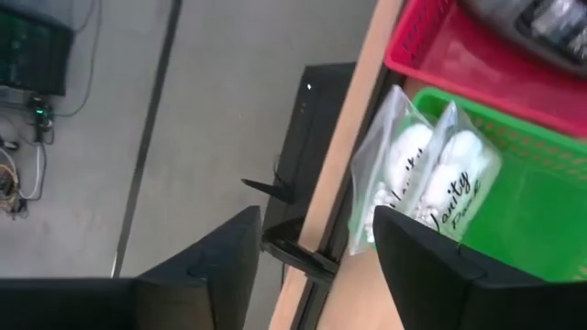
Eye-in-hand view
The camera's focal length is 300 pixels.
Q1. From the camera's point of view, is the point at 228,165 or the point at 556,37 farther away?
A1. the point at 228,165

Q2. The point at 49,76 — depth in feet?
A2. about 6.1 ft

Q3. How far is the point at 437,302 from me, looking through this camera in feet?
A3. about 0.2 ft

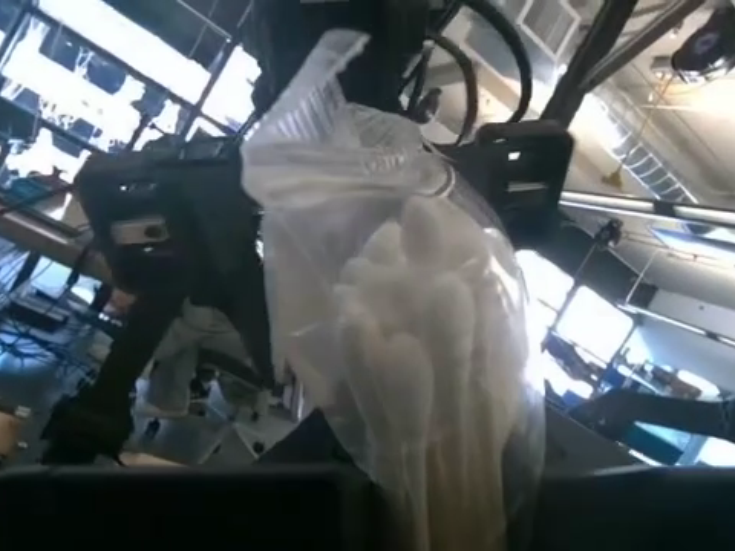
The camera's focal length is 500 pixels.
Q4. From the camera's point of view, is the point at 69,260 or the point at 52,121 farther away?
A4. the point at 52,121

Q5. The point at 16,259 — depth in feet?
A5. about 7.9 ft

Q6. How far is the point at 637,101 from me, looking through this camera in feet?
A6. about 10.2 ft

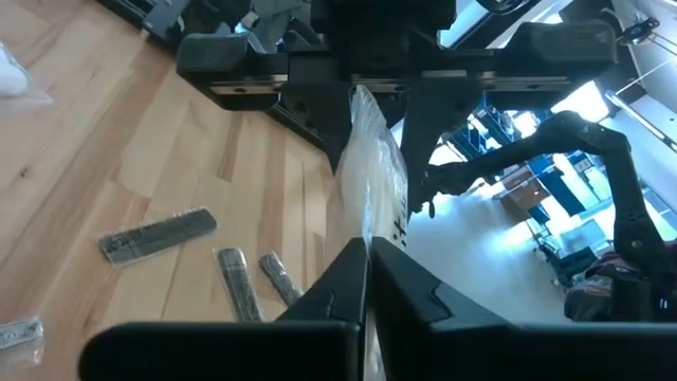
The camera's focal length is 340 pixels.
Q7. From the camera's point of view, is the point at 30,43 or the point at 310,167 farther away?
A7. the point at 310,167

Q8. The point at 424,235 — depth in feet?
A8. about 9.6 ft

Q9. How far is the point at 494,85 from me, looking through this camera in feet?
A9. about 0.5 ft

